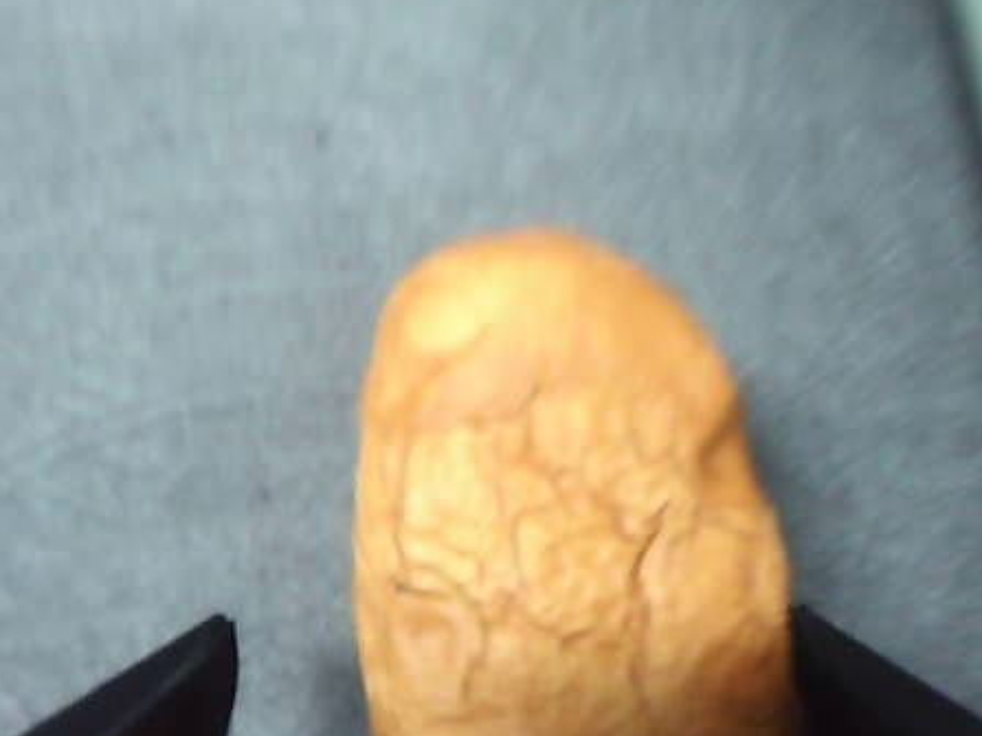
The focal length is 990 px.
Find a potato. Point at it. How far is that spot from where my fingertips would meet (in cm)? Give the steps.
Where the fingertips would meet: at (517, 645), depth ~ 12.3 cm
Potato: at (559, 589), depth ~ 10.2 cm
Forward = object depth - fingertip depth = 10.2 - 12.3 = -2.1 cm
Right of the fingertips ~ 0.4 cm
Down from the fingertips ~ -1.1 cm
Straight-line distance = sqrt(forward**2 + right**2 + down**2) = sqrt((-2.1)**2 + 0.4**2 + (-1.1)**2) = 2.4 cm
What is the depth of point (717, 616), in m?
0.104
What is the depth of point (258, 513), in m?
0.151
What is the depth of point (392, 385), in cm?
11.5
